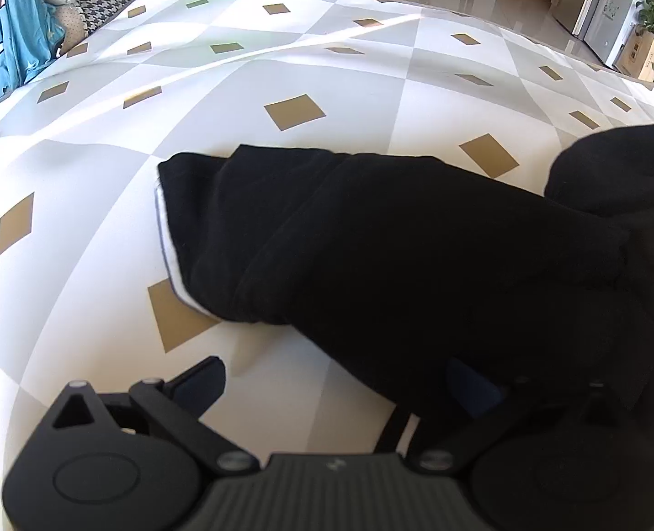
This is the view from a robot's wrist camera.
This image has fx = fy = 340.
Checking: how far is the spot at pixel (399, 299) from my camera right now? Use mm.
125 millimeters
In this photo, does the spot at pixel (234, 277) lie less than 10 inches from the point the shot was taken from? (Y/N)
Y
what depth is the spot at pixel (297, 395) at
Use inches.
6.2 inches
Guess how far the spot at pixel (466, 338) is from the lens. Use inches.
4.8 inches
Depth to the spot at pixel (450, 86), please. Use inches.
12.3 inches
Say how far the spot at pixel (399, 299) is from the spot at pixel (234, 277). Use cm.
6.7 centimeters
